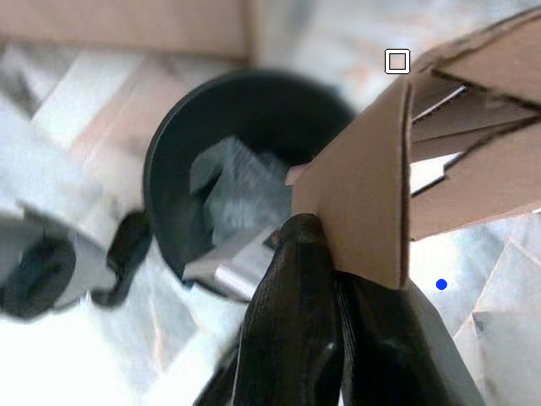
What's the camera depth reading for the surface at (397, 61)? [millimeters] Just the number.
747
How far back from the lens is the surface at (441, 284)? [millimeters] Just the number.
683
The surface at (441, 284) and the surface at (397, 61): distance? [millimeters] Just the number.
481
